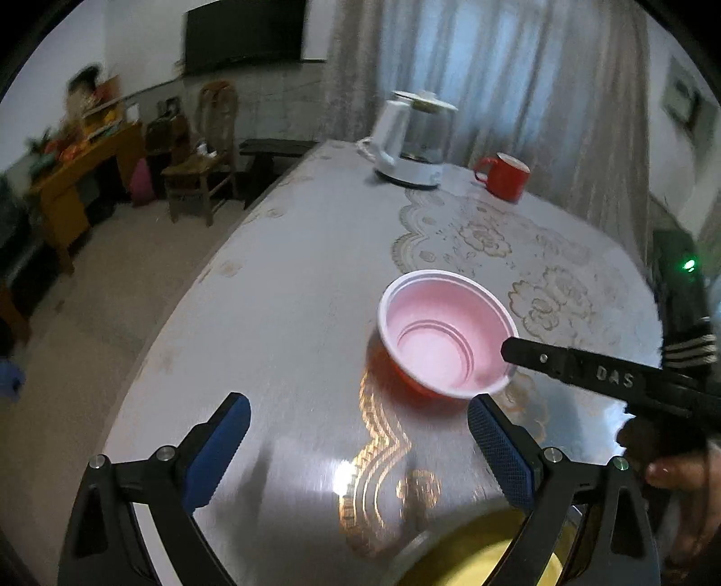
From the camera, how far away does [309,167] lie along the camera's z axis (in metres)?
0.463

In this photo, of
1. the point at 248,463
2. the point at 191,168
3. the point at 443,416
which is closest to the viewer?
the point at 248,463

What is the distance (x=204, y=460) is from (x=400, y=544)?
15.0cm

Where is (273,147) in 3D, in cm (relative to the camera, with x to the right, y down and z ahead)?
(-54.3, -107.1, 147.9)

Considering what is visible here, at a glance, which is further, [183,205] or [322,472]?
[183,205]

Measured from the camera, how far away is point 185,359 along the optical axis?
0.659 feet

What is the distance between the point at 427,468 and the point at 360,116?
1759 mm

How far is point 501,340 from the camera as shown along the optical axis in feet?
0.680

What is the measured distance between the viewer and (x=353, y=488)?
0.161m

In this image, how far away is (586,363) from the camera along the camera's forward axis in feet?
0.347

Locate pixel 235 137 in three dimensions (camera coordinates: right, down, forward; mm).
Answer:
(-914, -1307, 1592)

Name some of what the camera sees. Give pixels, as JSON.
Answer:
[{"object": "yellow dish", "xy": [473, 559]}]

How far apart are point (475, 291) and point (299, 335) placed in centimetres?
15.7

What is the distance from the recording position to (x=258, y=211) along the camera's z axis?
349 millimetres

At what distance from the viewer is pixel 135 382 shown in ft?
0.580

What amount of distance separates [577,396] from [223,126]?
7.300 feet

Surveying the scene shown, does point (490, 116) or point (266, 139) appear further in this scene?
point (266, 139)

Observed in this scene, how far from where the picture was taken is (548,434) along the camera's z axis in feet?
0.643
